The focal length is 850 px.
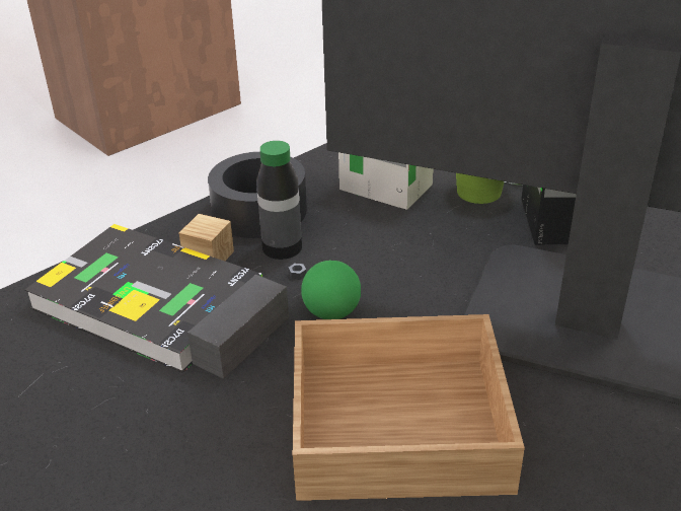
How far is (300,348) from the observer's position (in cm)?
71.0

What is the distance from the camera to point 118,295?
81.7cm

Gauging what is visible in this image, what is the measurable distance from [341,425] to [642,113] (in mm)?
339

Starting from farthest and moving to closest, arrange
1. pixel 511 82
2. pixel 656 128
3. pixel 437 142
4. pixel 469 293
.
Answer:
pixel 469 293 > pixel 437 142 > pixel 511 82 > pixel 656 128

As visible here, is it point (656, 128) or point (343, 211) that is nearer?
point (656, 128)

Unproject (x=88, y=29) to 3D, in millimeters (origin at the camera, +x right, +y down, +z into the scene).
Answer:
(-722, -647, 2423)

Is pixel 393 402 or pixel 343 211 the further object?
pixel 343 211

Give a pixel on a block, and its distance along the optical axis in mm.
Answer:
(238, 325), 755 mm

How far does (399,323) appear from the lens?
29.00 inches

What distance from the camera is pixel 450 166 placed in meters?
0.77

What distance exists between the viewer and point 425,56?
0.72 metres

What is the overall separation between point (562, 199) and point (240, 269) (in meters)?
0.33

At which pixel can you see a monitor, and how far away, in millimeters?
(583, 131), 704 millimeters

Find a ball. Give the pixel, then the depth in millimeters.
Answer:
(330, 290), 782 millimeters

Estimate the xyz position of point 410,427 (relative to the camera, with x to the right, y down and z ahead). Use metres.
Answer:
(0.058, 0.141, 0.702)

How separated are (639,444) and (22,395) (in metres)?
0.52

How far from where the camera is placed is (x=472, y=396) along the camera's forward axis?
2.391ft

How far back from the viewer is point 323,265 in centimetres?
79.6

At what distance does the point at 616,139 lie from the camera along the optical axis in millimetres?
669

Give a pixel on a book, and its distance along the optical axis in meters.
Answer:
(138, 292), 0.820 meters

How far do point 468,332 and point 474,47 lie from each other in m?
0.24
